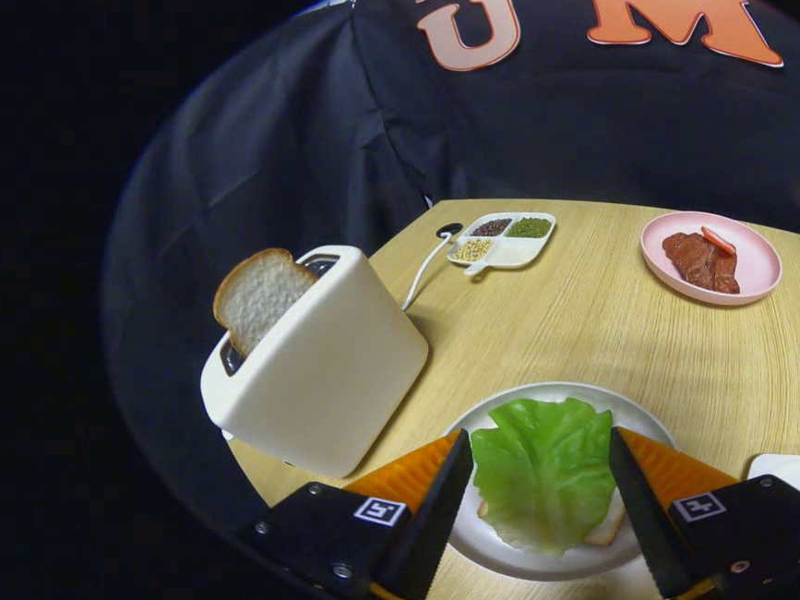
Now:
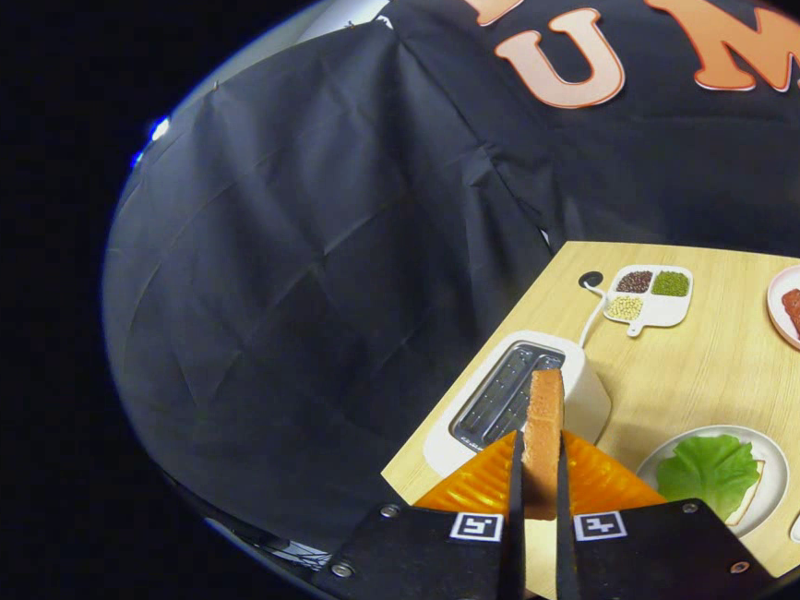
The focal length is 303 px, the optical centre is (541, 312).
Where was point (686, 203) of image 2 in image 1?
[569, 160]
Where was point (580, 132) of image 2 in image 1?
[471, 93]
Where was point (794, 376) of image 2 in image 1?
[678, 326]
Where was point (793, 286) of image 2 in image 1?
[676, 230]
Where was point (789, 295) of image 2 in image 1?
[671, 238]
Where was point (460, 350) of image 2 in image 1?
hidden
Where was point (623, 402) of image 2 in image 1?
[447, 353]
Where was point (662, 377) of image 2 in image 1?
[498, 323]
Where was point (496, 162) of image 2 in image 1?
[389, 125]
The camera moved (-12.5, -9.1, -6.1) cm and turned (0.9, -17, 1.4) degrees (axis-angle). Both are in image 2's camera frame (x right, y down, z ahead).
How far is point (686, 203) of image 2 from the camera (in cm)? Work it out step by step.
In image 1: (569, 160)
Lens distortion: too large to triangulate
Depth by eye ≈ 65.1 cm
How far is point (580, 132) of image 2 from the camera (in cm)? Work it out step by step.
In image 1: (471, 93)
Lens distortion: too large to triangulate
Depth by eye ≈ 67.8 cm
